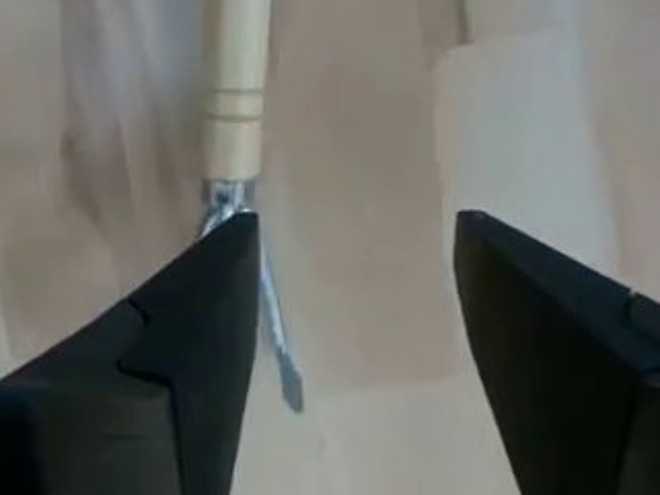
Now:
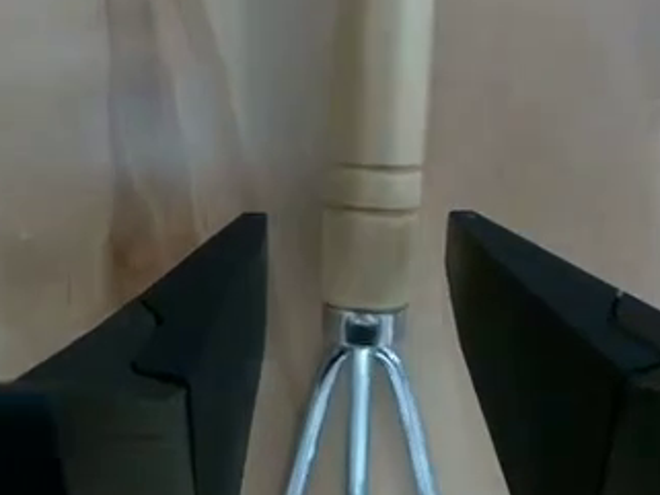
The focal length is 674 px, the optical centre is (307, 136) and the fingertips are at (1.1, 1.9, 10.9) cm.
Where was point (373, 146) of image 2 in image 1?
[231, 79]
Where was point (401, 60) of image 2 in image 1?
[248, 27]
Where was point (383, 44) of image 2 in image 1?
[236, 16]
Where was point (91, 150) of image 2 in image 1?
[50, 76]
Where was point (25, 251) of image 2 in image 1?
[7, 144]
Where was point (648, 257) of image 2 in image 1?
[426, 164]
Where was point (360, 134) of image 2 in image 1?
[223, 71]
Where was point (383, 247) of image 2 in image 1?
[239, 143]
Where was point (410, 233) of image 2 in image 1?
[256, 133]
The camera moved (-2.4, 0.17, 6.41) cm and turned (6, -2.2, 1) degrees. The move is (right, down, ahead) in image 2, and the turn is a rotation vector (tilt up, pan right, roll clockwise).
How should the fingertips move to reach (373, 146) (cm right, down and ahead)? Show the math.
Match in image 1: (231, 79)
Lens distortion: small
Without the rotation = (231, 79) rotated by (-6, 2.2, -1) degrees = (257, 151)
Parallax in x = 257 - 373 = -116 px
Pixels from centre = 257 - 307 = -50 px
Depth = (focal length * move right - pixels from centre * move ahead) / parallax = (674 * (-2.4) - (-50) * 6.41) / (-116) = (-1617.6 - (-320.5)) / (-116) = -1297.1 / (-116) = 11.2 cm
Right of the camera = (x - centre x) * depth / focal length = (373 - 307) * 11.2 / 674 = 1.1 cm
Down from the camera = (y - centre y) * depth / focal length = (146 - 136) * 11.2 / 674 = 0.2 cm
Offset = (right, down, depth) - fingertips = (1.1, 0.2, 11.2) - (1.1, 1.9, 10.9) = (0.0, -1.7, 0.3) cm
Between the fingers? maybe
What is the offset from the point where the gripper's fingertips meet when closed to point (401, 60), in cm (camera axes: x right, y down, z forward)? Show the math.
Match in image 1: (248, 27)
Lens distortion: small
Without the rotation = (248, 27) rotated by (-6, 2.2, -1) degrees = (273, 99)
Parallax in x = 273 - 401 = -128 px
Pixels from centre = 273 - 307 = -34 px
Depth = (focal length * move right - pixels from centre * move ahead) / parallax = (674 * (-2.4) - (-34) * 6.41) / (-128) = (-1617.6 - (-217.94)) / (-128) = -1399.66 / (-128) = 10.9 cm
Right of the camera = (x - centre x) * depth / focal length = (401 - 307) * 10.9 / 674 = 1.5 cm
Down from the camera = (y - centre y) * depth / focal length = (60 - 136) * 10.9 / 674 = -1.2 cm
Offset = (right, down, depth) - fingertips = (1.5, -1.2, 10.9) - (1.1, 1.9, 10.9) = (0.4, -3.1, 0.0) cm
Between the fingers? no
